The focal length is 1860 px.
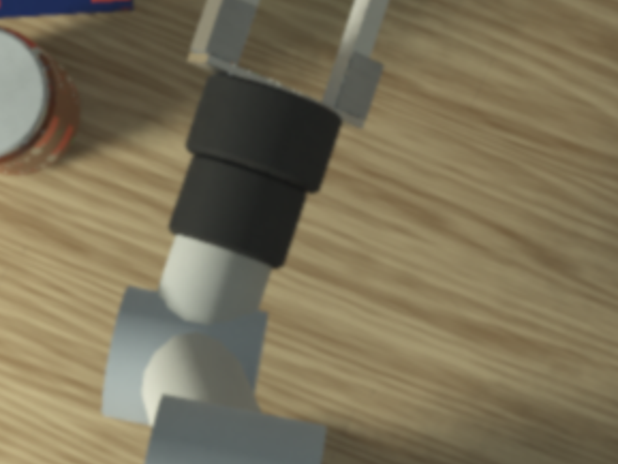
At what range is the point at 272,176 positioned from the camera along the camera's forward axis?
1074 millimetres

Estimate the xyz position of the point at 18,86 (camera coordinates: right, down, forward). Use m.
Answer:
(-0.178, -0.089, 1.128)

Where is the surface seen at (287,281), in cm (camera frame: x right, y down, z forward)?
(-1.5, 3.3, 127.3)

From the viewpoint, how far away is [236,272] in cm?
107.4

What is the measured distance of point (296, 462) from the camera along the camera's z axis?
3.003 ft

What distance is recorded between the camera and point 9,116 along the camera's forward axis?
3.698ft

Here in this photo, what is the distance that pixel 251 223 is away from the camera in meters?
1.069

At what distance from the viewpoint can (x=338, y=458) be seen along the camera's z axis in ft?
4.167

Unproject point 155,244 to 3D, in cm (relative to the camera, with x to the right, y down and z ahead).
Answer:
(-10.5, 0.9, 127.4)

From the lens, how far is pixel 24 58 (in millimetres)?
1128

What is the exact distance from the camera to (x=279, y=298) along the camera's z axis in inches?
50.11

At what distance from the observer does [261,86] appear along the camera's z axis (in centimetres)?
106.6
